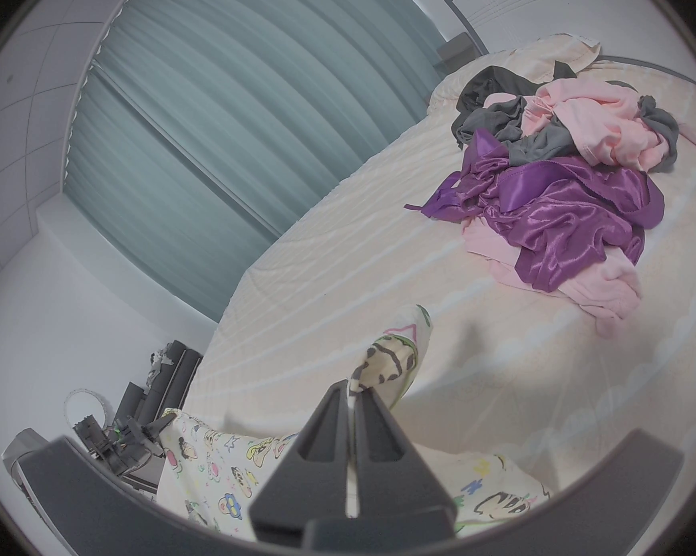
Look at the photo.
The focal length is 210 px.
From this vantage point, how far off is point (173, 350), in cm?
Close to 171.1 cm.

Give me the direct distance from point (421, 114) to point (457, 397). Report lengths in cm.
Roughly 146.4 cm.

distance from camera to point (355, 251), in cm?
Point (355, 251) sits about 42.7 cm away.

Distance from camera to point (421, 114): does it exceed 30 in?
Yes.

